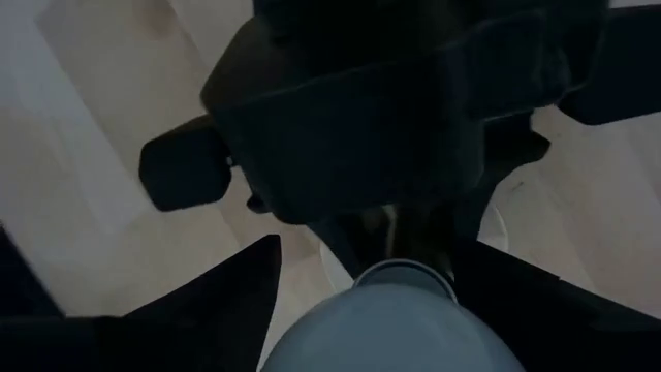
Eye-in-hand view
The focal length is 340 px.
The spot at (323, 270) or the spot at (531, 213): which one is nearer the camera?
The nearer one is the spot at (531, 213).
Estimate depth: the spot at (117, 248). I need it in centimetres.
The depth is 23.8 centimeters.
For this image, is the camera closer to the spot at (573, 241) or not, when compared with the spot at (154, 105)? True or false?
True.
